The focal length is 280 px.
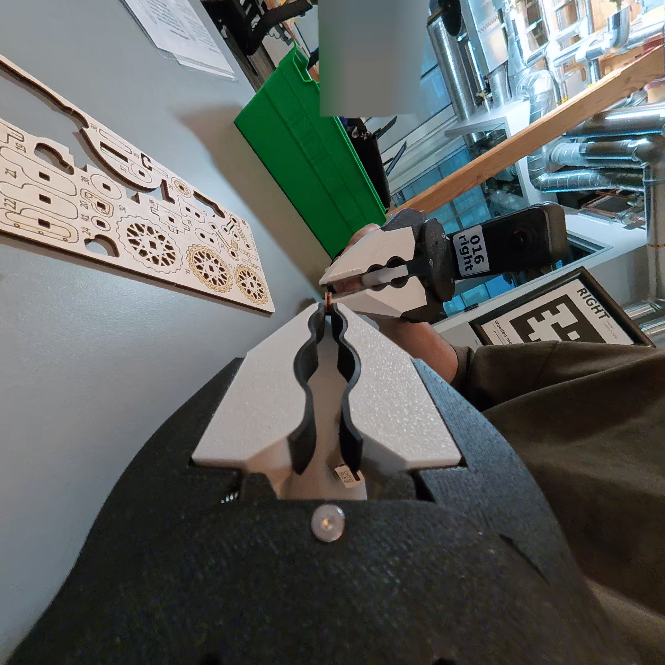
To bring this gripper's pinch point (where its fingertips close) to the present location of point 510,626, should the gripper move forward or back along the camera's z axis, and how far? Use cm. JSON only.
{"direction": "back", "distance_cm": 11.3}

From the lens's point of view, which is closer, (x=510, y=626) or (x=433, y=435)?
(x=510, y=626)

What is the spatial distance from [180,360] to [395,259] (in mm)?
154

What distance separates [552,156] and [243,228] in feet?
14.081

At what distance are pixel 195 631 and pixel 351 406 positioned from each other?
0.167ft

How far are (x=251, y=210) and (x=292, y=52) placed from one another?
17.2cm

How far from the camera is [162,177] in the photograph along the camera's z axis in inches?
6.85

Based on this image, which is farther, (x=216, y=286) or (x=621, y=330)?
(x=621, y=330)

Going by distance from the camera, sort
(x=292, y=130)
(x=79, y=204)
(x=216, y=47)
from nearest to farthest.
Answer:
1. (x=79, y=204)
2. (x=292, y=130)
3. (x=216, y=47)

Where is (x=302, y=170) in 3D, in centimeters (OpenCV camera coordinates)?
(-3.8, -20.8, 35.9)

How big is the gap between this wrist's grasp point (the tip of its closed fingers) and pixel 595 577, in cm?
28.6

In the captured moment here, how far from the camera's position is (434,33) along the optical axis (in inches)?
185.38

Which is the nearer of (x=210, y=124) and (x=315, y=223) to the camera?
(x=210, y=124)

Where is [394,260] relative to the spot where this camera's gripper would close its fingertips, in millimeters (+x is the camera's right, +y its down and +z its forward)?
(46, -39, 54)

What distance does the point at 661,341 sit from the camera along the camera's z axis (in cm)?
233.0

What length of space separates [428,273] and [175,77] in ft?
0.943

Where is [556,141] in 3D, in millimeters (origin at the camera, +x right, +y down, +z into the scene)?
(2487, -2122, 3094)

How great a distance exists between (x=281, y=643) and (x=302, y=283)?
0.920 ft

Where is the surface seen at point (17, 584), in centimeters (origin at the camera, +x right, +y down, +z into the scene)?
(-7.6, 6.1, 6.7)

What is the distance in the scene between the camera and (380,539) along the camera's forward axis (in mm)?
48

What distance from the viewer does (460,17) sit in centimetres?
221.2

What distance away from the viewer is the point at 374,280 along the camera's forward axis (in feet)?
0.820

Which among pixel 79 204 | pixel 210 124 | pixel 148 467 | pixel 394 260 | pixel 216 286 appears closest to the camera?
pixel 148 467

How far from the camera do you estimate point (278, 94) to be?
308mm

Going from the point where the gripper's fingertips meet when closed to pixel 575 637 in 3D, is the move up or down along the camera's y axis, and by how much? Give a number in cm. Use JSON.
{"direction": "down", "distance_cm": 5.7}

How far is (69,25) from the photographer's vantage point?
0.539 ft

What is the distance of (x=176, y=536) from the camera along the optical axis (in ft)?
0.158
